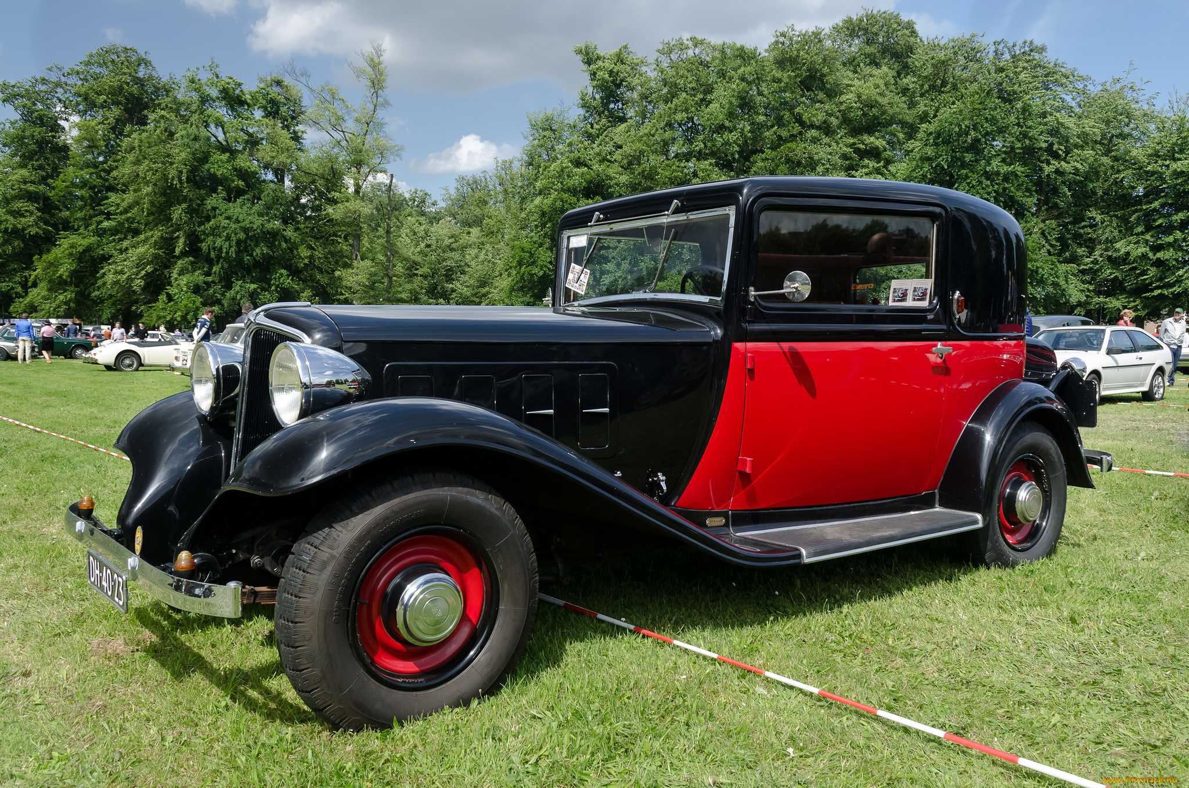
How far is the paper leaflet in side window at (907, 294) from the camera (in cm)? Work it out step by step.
Endpoints: (889, 292), (931, 292)
Actual size ≈ 22.5 cm
Apparent size = 931 − 889 = 42 px
Focal length ≈ 740 px
Distance from the camera = focal length × actual size ÷ apparent size = 740 × 22.5 ÷ 42 = 396.4 cm
